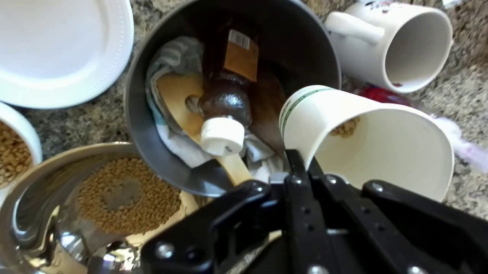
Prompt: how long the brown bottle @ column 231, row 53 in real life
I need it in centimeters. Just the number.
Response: 14.0

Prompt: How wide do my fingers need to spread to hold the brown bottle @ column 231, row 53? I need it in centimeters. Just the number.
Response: 4.5

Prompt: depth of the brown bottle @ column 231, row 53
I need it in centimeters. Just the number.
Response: 27.0

